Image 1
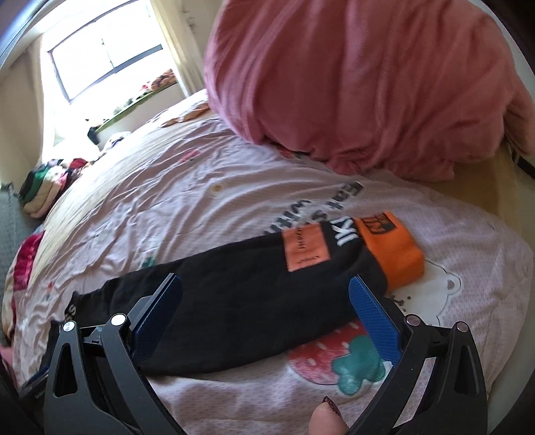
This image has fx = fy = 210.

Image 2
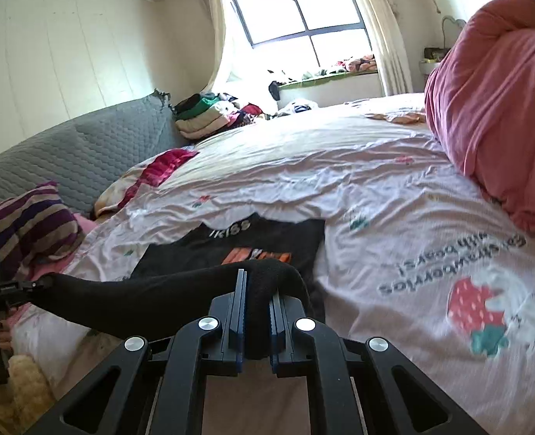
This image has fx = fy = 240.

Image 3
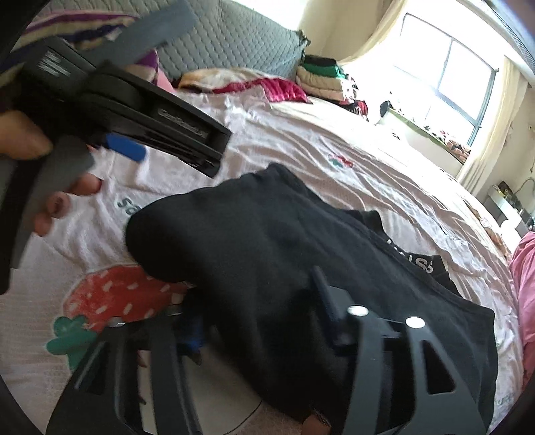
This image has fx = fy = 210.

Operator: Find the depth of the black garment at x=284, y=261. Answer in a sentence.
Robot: From the lens, the black garment at x=284, y=261 is about 14.3 centimetres away.
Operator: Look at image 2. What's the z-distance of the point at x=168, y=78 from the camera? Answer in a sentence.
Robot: The camera depth at the point at x=168, y=78 is 224.4 centimetres.
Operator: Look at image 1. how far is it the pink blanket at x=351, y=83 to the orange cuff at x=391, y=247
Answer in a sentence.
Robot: The orange cuff at x=391, y=247 lies at a distance from the pink blanket at x=351, y=83 of about 17.0 centimetres.
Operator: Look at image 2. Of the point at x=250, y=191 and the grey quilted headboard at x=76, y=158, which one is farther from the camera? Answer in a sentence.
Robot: Between the grey quilted headboard at x=76, y=158 and the point at x=250, y=191, the greater distance from the camera belongs to the grey quilted headboard at x=76, y=158.
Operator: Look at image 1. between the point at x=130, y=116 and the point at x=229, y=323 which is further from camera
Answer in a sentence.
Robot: Between the point at x=130, y=116 and the point at x=229, y=323, the greater distance from the camera belongs to the point at x=130, y=116.
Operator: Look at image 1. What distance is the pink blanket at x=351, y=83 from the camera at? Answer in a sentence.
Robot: The camera sees the pink blanket at x=351, y=83 at a depth of 16.9 centimetres.
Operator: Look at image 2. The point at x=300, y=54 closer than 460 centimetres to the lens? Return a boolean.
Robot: true
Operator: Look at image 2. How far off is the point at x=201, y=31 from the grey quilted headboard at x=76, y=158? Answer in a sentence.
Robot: Measured in 3D, the distance from the grey quilted headboard at x=76, y=158 to the point at x=201, y=31 is 236.4 centimetres.
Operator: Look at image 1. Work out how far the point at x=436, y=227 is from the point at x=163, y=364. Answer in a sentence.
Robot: Measured in 3D, the distance from the point at x=436, y=227 to the point at x=163, y=364 is 29.7 centimetres.
